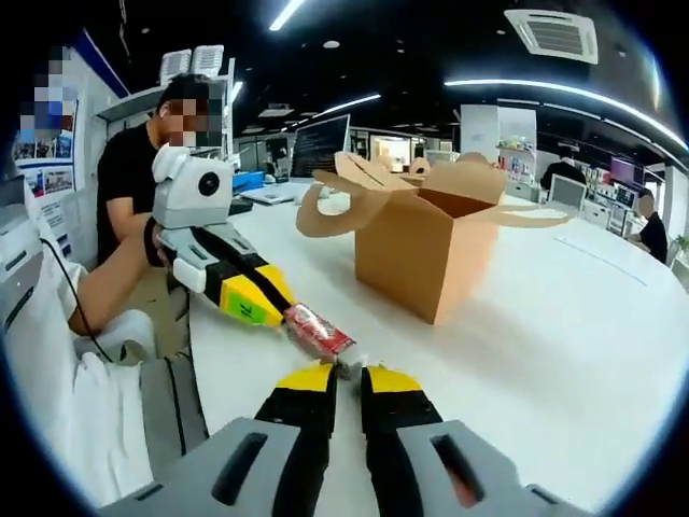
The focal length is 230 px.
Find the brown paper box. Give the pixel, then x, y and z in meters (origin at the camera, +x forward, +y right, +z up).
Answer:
[431,254], at (0.144, 0.055, 0.004)

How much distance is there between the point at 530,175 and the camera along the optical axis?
8.374ft

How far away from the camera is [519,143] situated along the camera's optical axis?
254.6 centimetres

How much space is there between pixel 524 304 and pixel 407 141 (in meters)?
5.58

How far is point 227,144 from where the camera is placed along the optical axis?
1588mm

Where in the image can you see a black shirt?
[124,183]

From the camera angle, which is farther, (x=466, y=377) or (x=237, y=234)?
(x=237, y=234)

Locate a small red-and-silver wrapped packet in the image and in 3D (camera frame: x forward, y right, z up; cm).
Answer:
(319, 329), at (13.7, -1.8, -4.3)

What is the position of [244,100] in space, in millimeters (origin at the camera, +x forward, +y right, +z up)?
(3696, -2279, 3508)

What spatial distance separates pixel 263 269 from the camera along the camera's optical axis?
0.18 metres

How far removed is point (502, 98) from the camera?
3062 mm

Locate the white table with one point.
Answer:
[560,357]

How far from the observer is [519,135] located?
255.4 centimetres

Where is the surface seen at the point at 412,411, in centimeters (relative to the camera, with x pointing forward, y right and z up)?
(6.6, 2.3, -5.5)

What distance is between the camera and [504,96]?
292.7 centimetres

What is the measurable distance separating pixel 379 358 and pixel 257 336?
89 mm

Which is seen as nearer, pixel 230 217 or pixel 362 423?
pixel 362 423

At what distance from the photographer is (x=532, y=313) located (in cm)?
15.4

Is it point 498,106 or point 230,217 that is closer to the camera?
point 230,217

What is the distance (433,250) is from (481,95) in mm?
5417

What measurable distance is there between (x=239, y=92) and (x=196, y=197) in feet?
16.29
